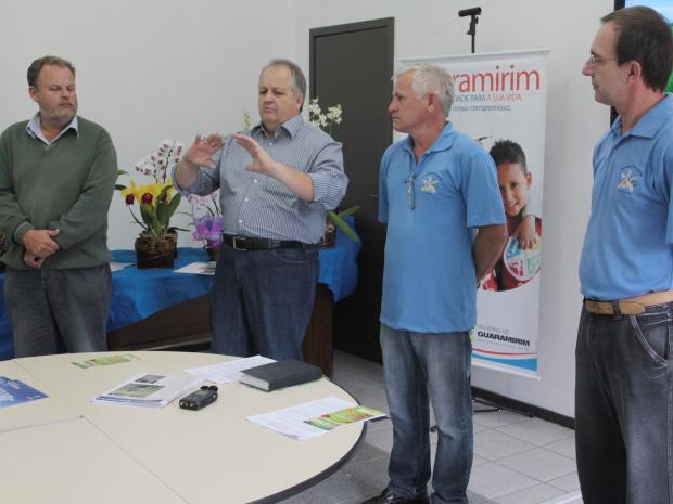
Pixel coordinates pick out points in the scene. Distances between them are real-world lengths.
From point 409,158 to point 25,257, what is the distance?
1523 mm

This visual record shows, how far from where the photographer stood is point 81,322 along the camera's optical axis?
316cm

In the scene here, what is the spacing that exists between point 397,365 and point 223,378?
86 centimetres

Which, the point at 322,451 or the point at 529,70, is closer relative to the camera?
the point at 322,451

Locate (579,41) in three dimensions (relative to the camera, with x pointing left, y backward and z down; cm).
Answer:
(-114, -371, -99)

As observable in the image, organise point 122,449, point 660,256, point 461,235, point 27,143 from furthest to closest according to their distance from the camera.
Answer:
point 27,143 > point 461,235 > point 660,256 > point 122,449

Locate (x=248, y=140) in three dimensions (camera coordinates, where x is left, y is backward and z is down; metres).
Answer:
(0.30, -2.71, -0.38)

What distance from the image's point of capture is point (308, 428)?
1755 mm

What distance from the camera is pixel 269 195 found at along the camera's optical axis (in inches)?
119

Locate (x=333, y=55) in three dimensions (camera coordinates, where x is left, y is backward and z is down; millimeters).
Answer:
(18, -5345, -1321)

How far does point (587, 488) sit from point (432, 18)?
3045 mm

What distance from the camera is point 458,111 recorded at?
402cm

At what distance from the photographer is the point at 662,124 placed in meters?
2.02

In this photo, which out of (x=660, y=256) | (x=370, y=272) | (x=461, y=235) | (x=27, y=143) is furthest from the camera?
(x=370, y=272)

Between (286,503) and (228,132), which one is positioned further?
(228,132)

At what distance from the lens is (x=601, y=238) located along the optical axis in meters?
2.12

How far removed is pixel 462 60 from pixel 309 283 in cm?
153

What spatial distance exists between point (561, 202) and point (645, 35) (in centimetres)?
187

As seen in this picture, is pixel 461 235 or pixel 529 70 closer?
pixel 461 235

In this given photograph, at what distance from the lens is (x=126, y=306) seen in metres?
3.79

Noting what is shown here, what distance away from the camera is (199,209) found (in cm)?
487

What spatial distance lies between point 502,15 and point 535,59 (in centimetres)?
56

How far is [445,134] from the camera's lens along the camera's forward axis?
266cm
